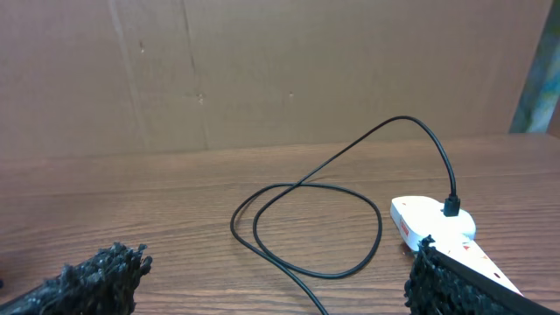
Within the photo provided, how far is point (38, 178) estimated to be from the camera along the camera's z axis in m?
0.573

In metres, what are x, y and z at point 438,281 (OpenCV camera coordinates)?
(0.046, 0.036, 0.080)

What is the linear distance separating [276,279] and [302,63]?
1.361 ft

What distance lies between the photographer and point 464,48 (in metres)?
0.550

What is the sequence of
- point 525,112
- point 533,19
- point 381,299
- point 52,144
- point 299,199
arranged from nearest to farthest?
1. point 381,299
2. point 299,199
3. point 533,19
4. point 525,112
5. point 52,144

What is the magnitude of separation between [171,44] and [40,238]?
1.295ft

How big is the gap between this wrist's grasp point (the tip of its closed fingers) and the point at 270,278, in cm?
23.9

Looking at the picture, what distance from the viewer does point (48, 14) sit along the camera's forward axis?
1.764ft

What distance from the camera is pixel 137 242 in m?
0.379

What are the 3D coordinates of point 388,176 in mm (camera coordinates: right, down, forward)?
(192, 34, 489)

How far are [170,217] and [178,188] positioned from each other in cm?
8.5

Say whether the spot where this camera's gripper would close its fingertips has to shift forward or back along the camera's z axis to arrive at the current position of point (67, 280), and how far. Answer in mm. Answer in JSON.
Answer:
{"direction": "back", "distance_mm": 30}

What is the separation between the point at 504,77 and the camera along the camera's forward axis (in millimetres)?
572

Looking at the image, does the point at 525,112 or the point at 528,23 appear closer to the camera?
the point at 528,23

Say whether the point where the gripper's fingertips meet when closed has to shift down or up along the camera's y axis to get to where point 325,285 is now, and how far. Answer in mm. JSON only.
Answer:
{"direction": "down", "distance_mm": 102}

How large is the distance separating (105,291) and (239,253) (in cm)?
28.5

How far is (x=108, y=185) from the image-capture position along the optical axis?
526 millimetres

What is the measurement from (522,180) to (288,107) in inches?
16.72

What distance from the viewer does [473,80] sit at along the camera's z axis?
0.575 m

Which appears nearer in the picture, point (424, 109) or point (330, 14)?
point (330, 14)

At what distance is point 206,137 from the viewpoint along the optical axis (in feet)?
2.092

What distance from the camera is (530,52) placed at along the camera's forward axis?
1.807 ft

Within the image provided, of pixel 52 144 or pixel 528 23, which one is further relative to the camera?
pixel 52 144

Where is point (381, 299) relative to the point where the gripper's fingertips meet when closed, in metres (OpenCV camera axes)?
(0.103, 0.107, 0.184)

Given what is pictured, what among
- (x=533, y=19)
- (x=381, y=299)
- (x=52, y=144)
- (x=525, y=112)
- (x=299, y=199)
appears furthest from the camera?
(x=52, y=144)

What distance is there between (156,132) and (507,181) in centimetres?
67.2

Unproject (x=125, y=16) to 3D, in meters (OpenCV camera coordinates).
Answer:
(-0.290, -0.267, 0.537)
